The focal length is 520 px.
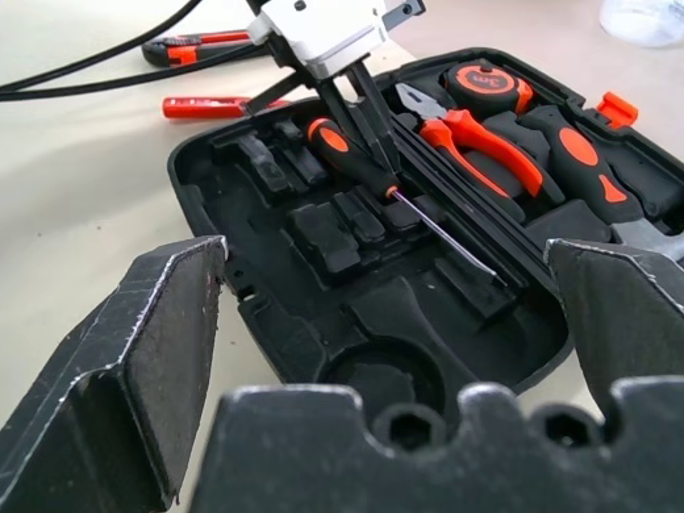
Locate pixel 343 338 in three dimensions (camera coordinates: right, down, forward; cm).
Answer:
(0.1, 4.0, 25.6)

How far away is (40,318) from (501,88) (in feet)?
1.102

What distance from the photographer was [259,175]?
0.322 meters

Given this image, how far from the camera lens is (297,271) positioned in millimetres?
287

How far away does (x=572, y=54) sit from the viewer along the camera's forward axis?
0.483m

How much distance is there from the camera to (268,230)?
1.005ft

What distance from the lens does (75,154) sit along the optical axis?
367mm

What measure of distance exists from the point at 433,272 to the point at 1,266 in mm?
247

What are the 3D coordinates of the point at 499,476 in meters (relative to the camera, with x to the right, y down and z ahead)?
(0.013, 0.019, 0.044)

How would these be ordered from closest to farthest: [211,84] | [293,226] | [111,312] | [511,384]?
[111,312] < [511,384] < [293,226] < [211,84]

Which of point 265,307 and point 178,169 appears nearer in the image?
point 265,307

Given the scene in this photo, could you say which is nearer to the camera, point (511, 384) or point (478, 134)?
point (511, 384)

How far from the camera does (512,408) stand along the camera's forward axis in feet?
0.166

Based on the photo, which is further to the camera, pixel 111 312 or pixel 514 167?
pixel 514 167

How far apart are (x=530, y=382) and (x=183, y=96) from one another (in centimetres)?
33.9

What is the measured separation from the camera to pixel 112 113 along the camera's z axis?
0.398m

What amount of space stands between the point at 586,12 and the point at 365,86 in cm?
39.5

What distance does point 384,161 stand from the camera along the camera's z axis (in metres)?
0.314

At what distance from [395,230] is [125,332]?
239 millimetres

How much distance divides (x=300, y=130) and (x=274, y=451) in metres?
0.327

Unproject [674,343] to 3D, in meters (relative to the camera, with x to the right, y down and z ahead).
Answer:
(0.042, 0.011, 0.065)

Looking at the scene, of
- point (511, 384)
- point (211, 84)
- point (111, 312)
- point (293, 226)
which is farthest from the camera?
point (211, 84)

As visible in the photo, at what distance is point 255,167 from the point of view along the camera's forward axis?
12.75 inches
